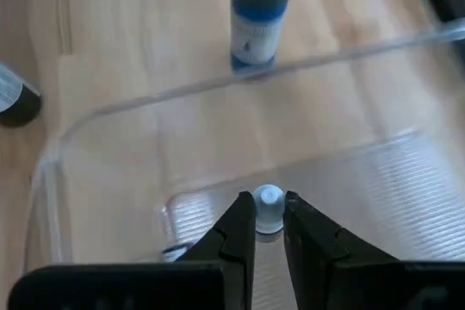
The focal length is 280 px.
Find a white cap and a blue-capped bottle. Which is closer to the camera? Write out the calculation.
White cap: at (269, 195), depth ≈ 10.3 cm
Blue-capped bottle: at (257, 14), depth ≈ 15.8 cm
Comparison: 10.3 < 15.8
Closer to the camera: white cap
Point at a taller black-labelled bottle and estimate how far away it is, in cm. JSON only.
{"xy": [1, 97], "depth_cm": 16.9}
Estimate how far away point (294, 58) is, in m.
0.23
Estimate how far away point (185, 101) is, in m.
0.21
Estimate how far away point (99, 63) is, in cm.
21.6
